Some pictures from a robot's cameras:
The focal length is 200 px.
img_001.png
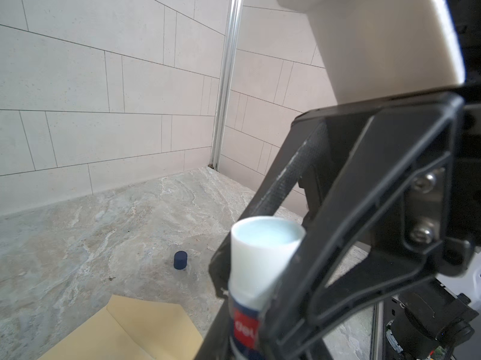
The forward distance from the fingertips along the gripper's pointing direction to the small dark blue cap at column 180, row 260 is 24.3 centimeters.
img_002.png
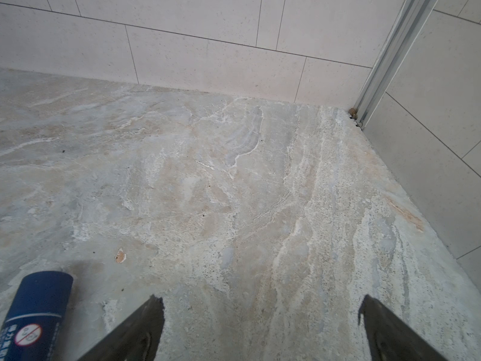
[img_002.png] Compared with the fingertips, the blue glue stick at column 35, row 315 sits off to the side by 13.1 centimeters left.
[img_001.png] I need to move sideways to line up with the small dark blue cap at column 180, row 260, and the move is 15.3 centimeters left.
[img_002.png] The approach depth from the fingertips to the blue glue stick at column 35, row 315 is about 1.6 centimeters.
